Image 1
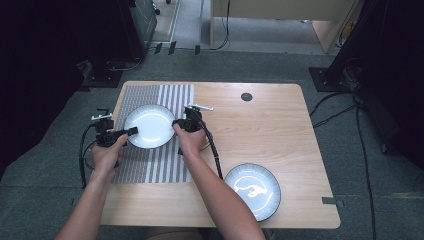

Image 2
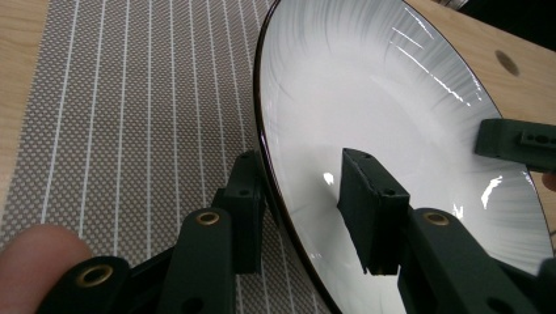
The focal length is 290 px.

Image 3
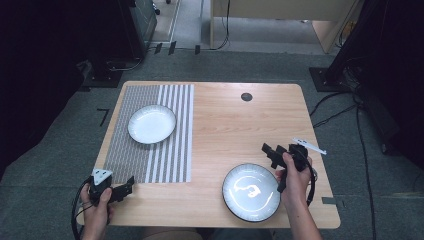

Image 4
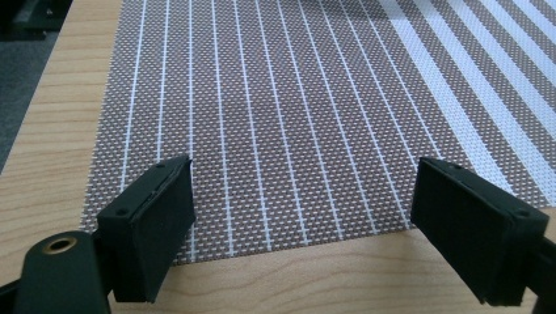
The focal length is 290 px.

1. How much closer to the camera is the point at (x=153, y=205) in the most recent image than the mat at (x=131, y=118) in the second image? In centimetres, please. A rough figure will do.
8 centimeters
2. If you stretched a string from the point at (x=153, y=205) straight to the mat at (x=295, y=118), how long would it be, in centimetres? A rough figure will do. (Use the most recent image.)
8 centimeters
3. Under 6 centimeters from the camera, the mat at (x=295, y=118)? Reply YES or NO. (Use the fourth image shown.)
NO
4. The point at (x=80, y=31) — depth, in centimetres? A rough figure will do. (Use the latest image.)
15 centimeters
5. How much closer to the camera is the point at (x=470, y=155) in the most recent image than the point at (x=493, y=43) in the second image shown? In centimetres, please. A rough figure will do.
31 centimeters
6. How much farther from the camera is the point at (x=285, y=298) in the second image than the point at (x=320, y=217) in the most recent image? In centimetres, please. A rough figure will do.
3 centimeters
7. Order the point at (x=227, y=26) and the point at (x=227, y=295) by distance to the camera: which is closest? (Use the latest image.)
The point at (x=227, y=295)
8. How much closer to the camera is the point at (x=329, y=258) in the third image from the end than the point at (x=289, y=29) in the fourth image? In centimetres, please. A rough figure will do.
6 centimeters
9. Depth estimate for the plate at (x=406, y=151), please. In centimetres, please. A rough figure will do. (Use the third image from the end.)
17 centimeters
